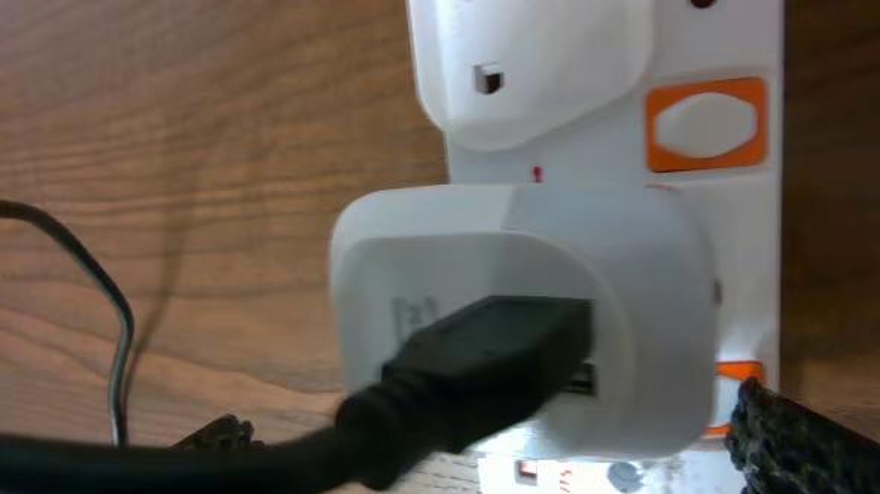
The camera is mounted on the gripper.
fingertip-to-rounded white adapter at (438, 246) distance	4.3 cm
